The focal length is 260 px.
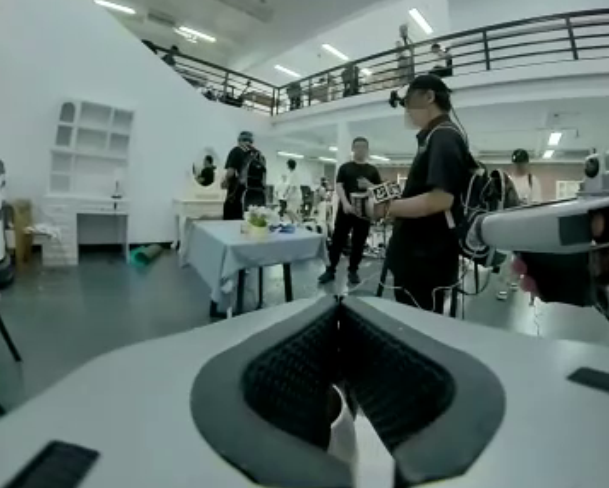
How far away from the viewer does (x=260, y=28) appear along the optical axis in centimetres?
629.0

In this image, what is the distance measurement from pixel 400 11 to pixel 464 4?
7.270 feet

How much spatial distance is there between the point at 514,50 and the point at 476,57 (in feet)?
2.121

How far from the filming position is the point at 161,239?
3.900 m

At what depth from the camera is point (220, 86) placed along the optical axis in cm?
590.4

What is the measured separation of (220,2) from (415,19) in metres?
5.481

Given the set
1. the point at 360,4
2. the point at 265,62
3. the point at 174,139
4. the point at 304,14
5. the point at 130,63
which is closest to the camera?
the point at 130,63

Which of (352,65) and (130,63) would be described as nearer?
(130,63)

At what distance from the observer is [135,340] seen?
178.1 centimetres

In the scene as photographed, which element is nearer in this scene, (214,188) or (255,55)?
(214,188)

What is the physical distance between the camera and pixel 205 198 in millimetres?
4244

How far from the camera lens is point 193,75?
5022mm

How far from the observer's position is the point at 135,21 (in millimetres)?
5345

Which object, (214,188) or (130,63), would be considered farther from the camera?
(214,188)

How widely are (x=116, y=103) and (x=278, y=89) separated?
486.0 centimetres

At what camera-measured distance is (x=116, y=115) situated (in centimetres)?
288.3

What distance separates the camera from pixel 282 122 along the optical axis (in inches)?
244.16

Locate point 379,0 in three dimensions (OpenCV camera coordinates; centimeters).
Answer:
(161.1, -542.3, 398.5)

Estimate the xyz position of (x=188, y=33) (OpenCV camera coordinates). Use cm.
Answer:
(-409.4, -655.5, 633.5)

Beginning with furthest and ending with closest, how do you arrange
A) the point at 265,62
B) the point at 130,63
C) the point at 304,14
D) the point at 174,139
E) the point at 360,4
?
the point at 265,62 > the point at 304,14 > the point at 360,4 > the point at 174,139 > the point at 130,63

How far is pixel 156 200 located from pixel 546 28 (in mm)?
6752

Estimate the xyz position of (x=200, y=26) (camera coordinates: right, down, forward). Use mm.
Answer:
(-3650, -6694, 6189)

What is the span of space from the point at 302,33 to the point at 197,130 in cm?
477.2
